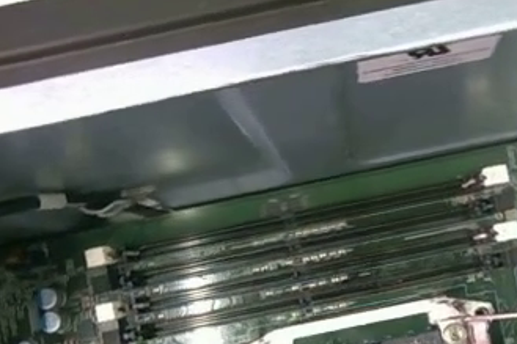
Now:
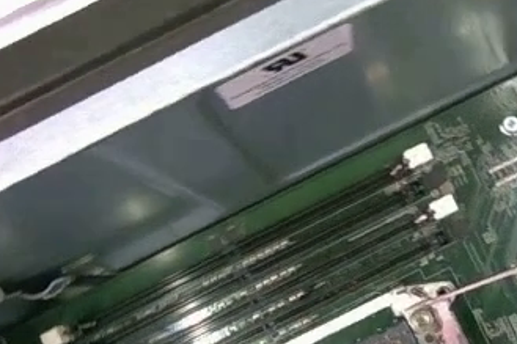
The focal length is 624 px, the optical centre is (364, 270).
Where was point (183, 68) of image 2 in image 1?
[362, 31]
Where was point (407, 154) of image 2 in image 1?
[485, 171]
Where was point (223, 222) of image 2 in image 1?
[288, 189]
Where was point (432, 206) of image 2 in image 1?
[496, 227]
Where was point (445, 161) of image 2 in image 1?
[516, 187]
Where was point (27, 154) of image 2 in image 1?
[190, 73]
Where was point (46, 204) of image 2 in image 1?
[155, 126]
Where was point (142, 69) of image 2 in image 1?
[323, 22]
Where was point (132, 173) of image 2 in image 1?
[242, 118]
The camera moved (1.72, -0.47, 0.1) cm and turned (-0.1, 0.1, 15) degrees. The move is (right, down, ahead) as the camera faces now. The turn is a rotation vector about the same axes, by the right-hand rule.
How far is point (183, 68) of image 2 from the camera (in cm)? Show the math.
Match in image 1: (362, 31)
Lens distortion: small
With the camera's turn undone = (362, 31) rotated by (0.1, -0.1, -15) degrees = (299, 39)
Parallax in x = 299 - 183 = 116 px
Pixels from centre = 299 - 364 = -65 px
Depth = (focal length · move right - pixels from centre · move ahead) / parallax = (624 · 1.72 - (-65) · 0.1) / 116 = (1073.28 - (-6.5)) / 116 = 1079.78 / 116 = 9.3 cm
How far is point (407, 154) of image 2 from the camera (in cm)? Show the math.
Match in image 1: (485, 171)
Lens distortion: small
With the camera's turn undone = (485, 171) rotated by (0.1, -0.1, -15) degrees = (454, 142)
Parallax in x = 454 - 407 = 47 px
Pixels from centre = 454 - 364 = 90 px
Depth = (focal length · move right - pixels from centre · move ahead) / parallax = (624 · 1.72 - 90 · 0.1) / 47 = (1073.28 - 9) / 47 = 1064.28 / 47 = 22.6 cm
